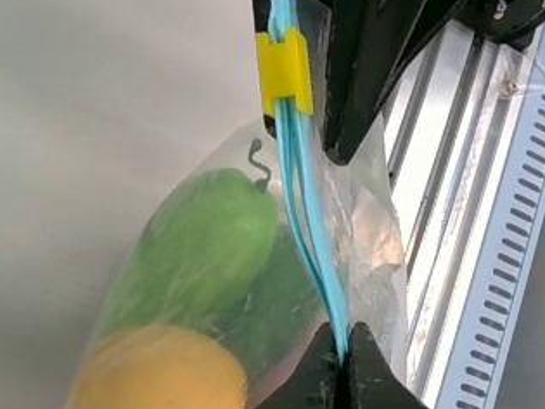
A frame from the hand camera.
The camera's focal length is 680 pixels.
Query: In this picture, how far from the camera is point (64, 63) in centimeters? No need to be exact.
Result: I'd say 39 cm.
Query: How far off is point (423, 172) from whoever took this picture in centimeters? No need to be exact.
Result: Around 43 cm.
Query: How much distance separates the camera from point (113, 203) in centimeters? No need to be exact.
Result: I'd estimate 38 cm.
